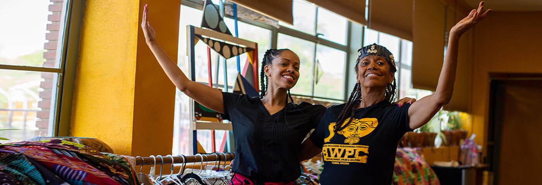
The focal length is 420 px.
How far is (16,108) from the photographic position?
2.26 metres

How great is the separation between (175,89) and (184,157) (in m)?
0.73

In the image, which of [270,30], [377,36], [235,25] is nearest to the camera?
[235,25]

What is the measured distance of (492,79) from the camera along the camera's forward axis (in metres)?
7.15

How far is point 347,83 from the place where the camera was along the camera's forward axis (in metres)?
5.13

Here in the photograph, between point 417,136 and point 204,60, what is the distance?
3.25 meters

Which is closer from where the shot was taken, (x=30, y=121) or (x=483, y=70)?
(x=30, y=121)

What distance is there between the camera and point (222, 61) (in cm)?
345

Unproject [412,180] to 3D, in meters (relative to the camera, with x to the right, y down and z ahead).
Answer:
(1.26, 0.79, 3.78)

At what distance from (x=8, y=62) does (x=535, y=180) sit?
8045 mm

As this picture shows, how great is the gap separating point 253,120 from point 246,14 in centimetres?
162

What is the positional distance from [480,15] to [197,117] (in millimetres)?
1707

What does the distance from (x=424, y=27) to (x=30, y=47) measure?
4659 mm

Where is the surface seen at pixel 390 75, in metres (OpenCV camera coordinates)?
(0.50, -0.07, 1.76)

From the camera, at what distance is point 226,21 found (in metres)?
3.38

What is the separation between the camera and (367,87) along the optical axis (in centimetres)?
171

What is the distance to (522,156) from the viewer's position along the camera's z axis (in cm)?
739

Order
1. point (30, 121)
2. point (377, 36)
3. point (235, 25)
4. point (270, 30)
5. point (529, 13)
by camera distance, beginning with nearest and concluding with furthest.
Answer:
point (30, 121), point (235, 25), point (270, 30), point (377, 36), point (529, 13)

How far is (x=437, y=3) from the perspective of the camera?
236 inches

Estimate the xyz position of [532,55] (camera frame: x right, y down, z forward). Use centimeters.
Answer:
(412, -58, 663)

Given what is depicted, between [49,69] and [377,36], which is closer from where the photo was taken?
[49,69]

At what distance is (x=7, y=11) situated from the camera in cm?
223

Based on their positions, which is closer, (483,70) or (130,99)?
(130,99)
